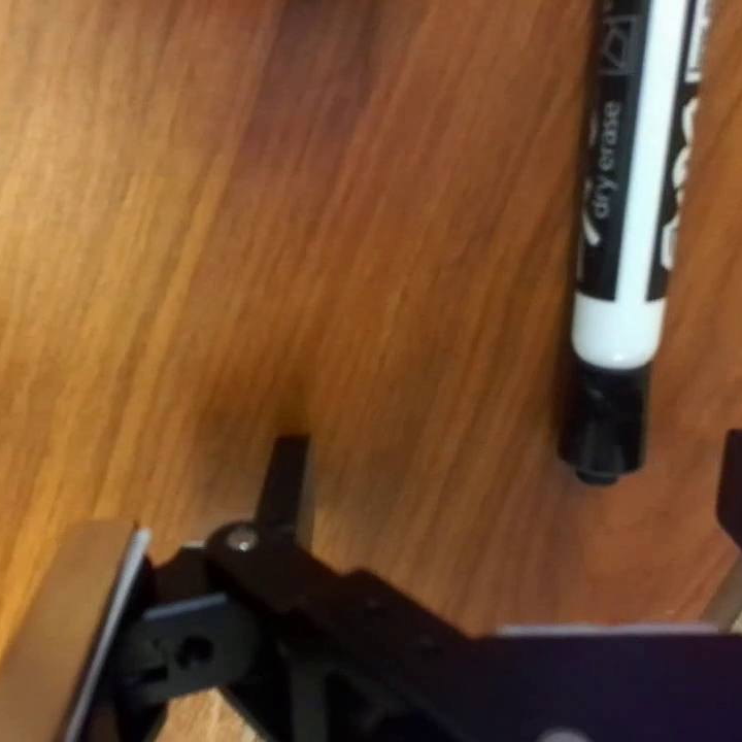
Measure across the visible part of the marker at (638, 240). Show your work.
True span ≈ 1.8 cm
Endpoints: (578, 234), (674, 245)
Span in pixels = √((674 − 578)² + (245 − 234)²) = 97 px
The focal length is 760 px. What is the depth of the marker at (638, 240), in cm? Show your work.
Distance from the camera = focal length × true span / span in pixels = 760 × 1.8 / 97 = 14.1 cm
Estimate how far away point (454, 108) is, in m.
0.140
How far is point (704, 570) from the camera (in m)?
0.189
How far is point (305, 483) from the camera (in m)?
0.138
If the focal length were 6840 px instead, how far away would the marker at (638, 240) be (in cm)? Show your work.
Distance from the camera = focal length × true span / span in pixels = 6840 × 1.8 / 97 = 126.9 cm
